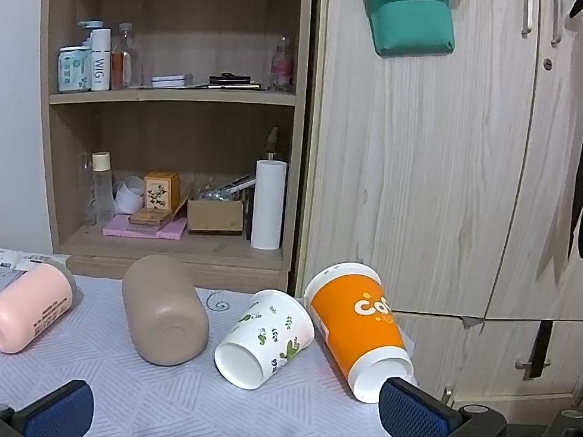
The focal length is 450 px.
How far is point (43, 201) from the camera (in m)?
1.17
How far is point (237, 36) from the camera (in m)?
0.89
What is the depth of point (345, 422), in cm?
35.9
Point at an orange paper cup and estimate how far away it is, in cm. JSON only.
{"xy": [348, 306], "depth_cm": 41.2}
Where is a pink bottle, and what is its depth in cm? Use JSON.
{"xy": [30, 303], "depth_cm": 41.1}
